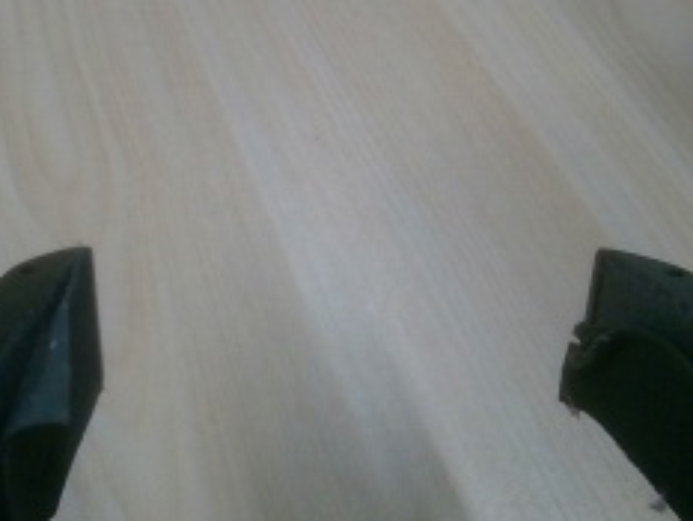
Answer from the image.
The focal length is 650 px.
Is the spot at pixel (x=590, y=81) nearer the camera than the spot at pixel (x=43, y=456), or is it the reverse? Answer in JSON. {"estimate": "spot at pixel (x=43, y=456)"}
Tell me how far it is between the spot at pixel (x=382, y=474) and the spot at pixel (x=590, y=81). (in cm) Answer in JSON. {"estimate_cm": 13.4}
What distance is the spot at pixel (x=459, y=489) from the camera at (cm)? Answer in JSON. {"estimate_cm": 14.1}
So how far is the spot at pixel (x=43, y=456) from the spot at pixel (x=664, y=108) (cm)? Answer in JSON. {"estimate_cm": 19.3}
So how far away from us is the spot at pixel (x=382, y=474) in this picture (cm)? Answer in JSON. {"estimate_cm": 14.1}
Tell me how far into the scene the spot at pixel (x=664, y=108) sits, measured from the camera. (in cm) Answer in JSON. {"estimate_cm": 19.9}
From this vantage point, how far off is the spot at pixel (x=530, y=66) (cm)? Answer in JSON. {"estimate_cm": 20.2}
